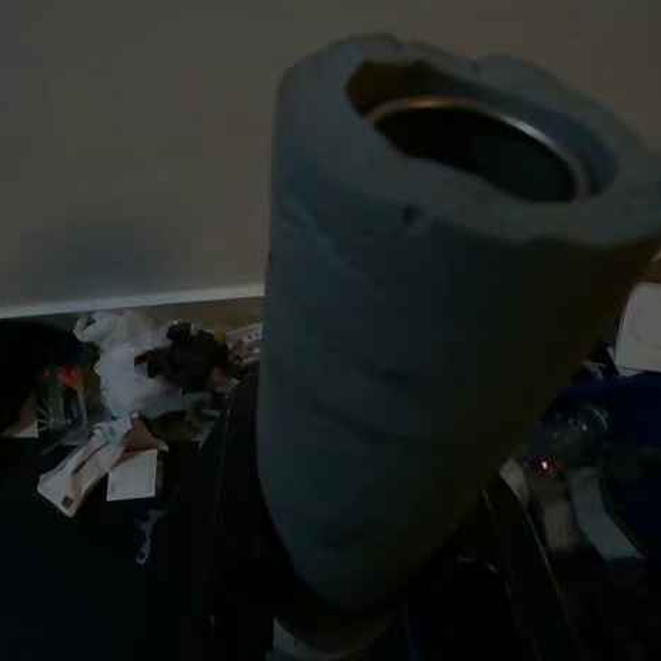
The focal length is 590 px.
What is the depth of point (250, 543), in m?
0.061
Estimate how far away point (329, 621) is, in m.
0.073
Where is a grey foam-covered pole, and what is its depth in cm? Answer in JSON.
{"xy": [466, 303], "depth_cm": 4.8}
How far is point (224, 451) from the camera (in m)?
0.070
